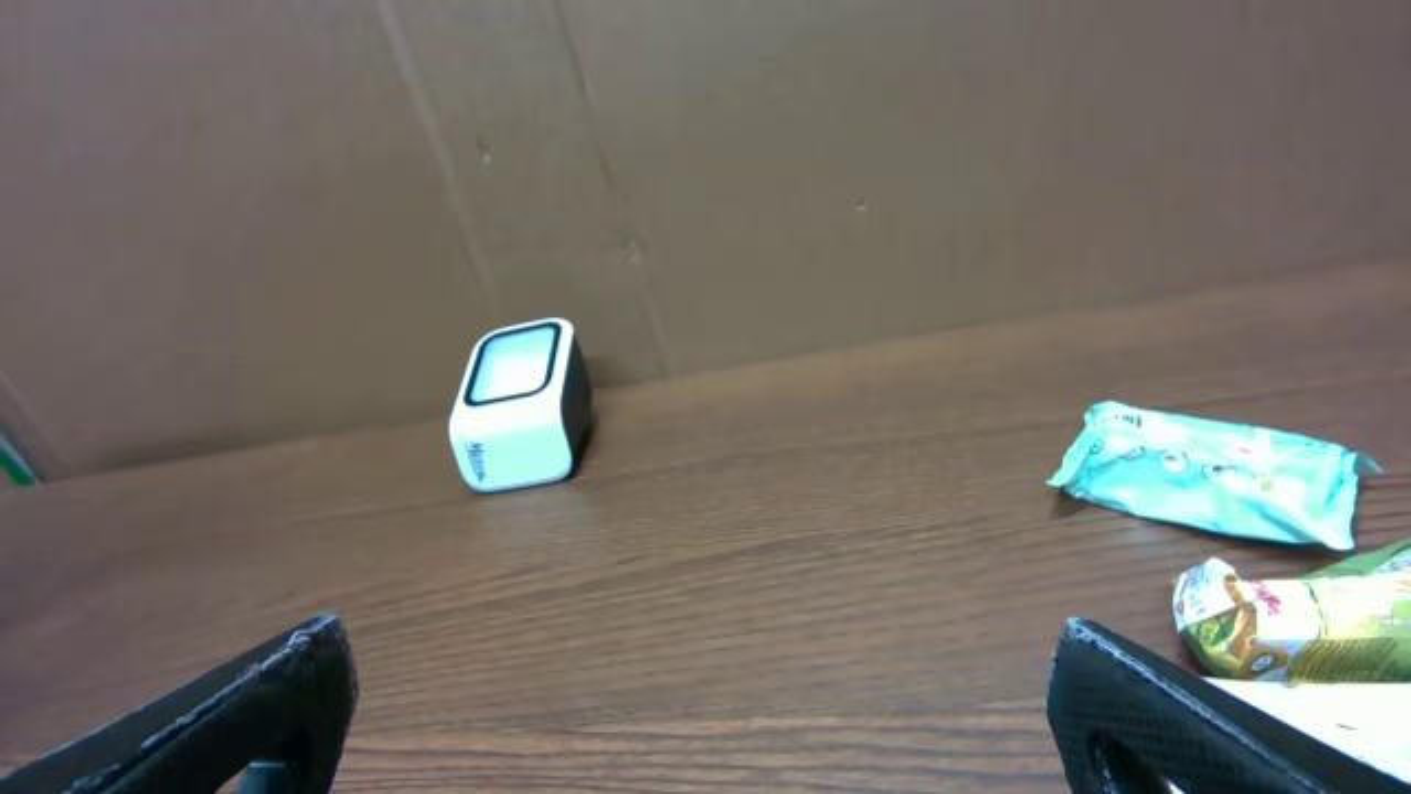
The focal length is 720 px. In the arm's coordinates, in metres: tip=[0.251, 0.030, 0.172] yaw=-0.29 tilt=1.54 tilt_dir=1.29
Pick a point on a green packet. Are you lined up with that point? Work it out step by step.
Green packet: pixel (1293, 618)
Spot straight below the gripper: below the image
Offset right in the image ≈ 0.170 m
Offset up in the image ≈ 0.113 m
Image right, in the arm's axes = (cos(yaw), sin(yaw)) = (cos(-0.29), sin(-0.29)) = (0.958, -0.286)
Image up, in the arm's axes = (-sin(yaw), cos(yaw)) = (0.286, 0.958)
Move = offset right × image right + offset up × image up = 0.170 × (0.958, -0.286) + 0.113 × (0.286, 0.958) = (0.195, 0.060) m
Goal = tip + move = (0.251, 0.030) + (0.195, 0.060) = (0.446, 0.090) m
Distance to move = √(0.195² + 0.060²) = 0.204 m
Lined up (within 0.02 m)? 0.204 ≥ 0.02, so no
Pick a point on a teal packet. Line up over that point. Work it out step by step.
Teal packet: pixel (1202, 468)
Spot straight below the gripper: below the image
Offset right in the image ≈ 0.200 m
Offset up in the image ≈ 0.213 m
Image right, in the arm's axes = (cos(yaw), sin(yaw)) = (cos(-0.29), sin(-0.29)) = (0.958, -0.286)
Image up, in the arm's axes = (-sin(yaw), cos(yaw)) = (0.286, 0.958)
Move = offset right × image right + offset up × image up = 0.200 × (0.958, -0.286) + 0.213 × (0.286, 0.958) = (0.253, 0.147) m
Goal = tip + move = (0.251, 0.030) + (0.253, 0.147) = (0.504, 0.177) m
Distance to move = √(0.253² + 0.147²) = 0.293 m
Lined up before moving (within 0.02 m)? 0.293 ≥ 0.02, so no
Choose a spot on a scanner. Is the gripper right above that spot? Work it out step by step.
Scanner: pixel (523, 406)
Spot straight below the gripper: below the image
Offset right in the image ≈ -0.166 m
Offset up in the image ≈ 0.387 m
Image right, in the arm's axes = (cos(yaw), sin(yaw)) = (cos(-0.29), sin(-0.29)) = (0.958, -0.286)
Image up, in the arm's axes = (-sin(yaw), cos(yaw)) = (0.286, 0.958)
Move = offset right × image right + offset up × image up = -0.166 × (0.958, -0.286) + 0.387 × (0.286, 0.958) = (-0.048, 0.418) m
Goal = tip + move = (0.251, 0.030) + (-0.048, 0.418) = (0.203, 0.448) m
Distance to move = √((-0.048)² + 0.418²) = 0.421 m
Lined up (within 0.02 m)? 0.421 ≥ 0.02, so no
